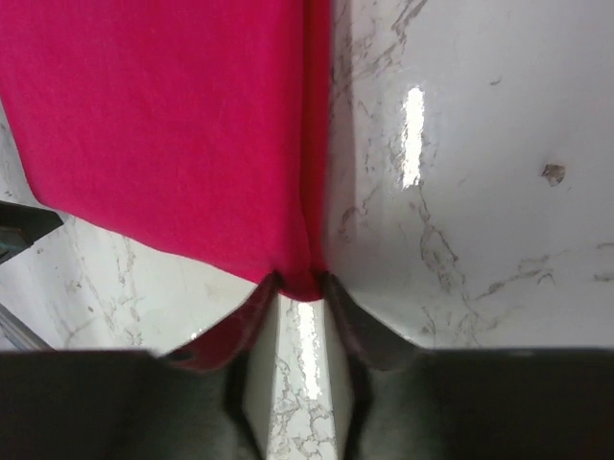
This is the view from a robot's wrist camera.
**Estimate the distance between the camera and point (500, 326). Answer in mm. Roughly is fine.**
116 mm

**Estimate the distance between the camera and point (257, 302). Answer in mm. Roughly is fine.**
110 mm

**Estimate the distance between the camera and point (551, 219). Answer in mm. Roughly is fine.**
97 mm

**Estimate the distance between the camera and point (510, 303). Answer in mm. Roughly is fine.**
112 mm

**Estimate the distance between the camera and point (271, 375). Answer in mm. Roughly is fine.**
116 mm

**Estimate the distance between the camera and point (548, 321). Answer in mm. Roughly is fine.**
107 mm

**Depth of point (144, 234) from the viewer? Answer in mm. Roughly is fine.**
194 mm

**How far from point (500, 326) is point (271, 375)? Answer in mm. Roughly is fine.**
73 mm

